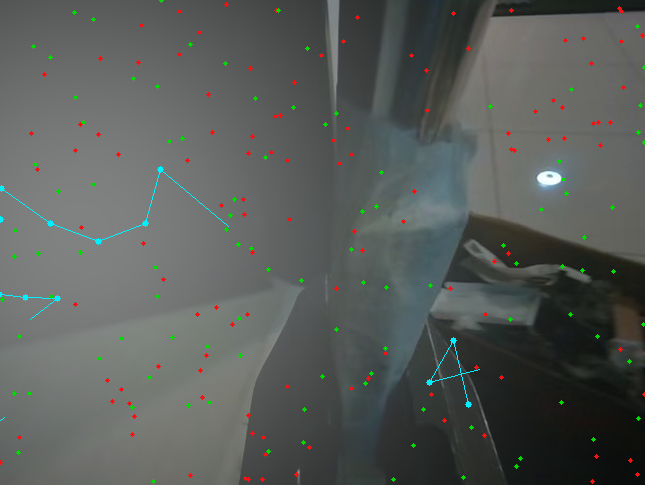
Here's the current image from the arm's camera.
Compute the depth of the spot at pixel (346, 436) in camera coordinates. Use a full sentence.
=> The z-distance from the camera to the spot at pixel (346, 436) is 2.7 inches.
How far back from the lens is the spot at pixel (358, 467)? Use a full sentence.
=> From the lens, the spot at pixel (358, 467) is about 2.9 inches away.
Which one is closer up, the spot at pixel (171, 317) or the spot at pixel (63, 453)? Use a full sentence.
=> When the spot at pixel (171, 317) and the spot at pixel (63, 453) are compared by distance to the camera, the closer is the spot at pixel (63, 453).
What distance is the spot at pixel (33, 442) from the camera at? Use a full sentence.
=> The range from the camera to the spot at pixel (33, 442) is 31.5 inches.
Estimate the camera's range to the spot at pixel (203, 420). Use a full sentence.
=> Seen from the camera, the spot at pixel (203, 420) lies at a depth of 31.2 inches.
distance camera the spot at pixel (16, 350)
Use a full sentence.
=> The distance from the camera to the spot at pixel (16, 350) is 35.9 inches.
